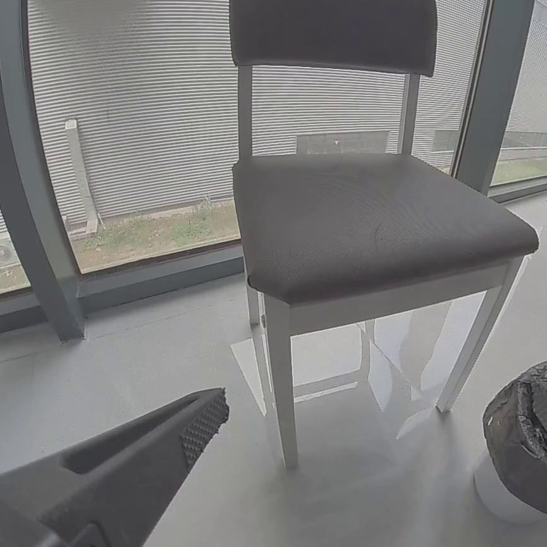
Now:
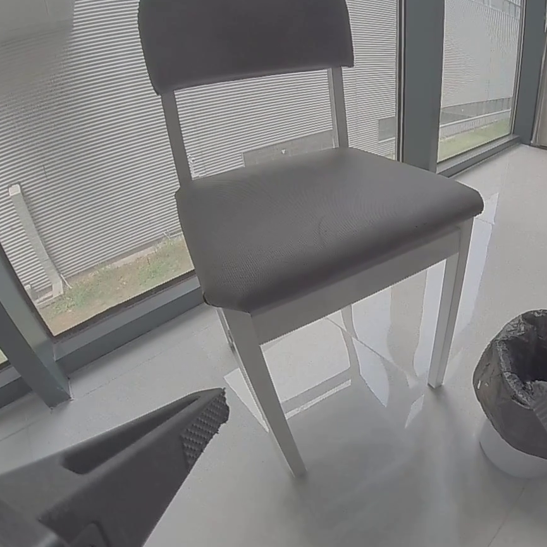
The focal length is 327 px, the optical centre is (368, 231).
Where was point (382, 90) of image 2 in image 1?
[447, 102]
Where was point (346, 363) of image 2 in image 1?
[358, 363]
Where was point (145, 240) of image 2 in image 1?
[186, 199]
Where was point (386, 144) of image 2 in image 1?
[440, 156]
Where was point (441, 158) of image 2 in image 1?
[494, 183]
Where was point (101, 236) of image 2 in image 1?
[148, 189]
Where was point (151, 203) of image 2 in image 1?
[204, 168]
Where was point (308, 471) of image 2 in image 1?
[299, 464]
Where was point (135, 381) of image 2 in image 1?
[149, 335]
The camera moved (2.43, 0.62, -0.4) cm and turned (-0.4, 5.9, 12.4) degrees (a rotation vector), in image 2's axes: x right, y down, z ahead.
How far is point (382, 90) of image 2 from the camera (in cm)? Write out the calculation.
In image 1: (447, 102)
Lens distortion: too large to triangulate
Depth: about 127.4 cm
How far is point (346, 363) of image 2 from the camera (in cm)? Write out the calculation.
In image 1: (358, 363)
Lens distortion: too large to triangulate
Depth: about 71.9 cm
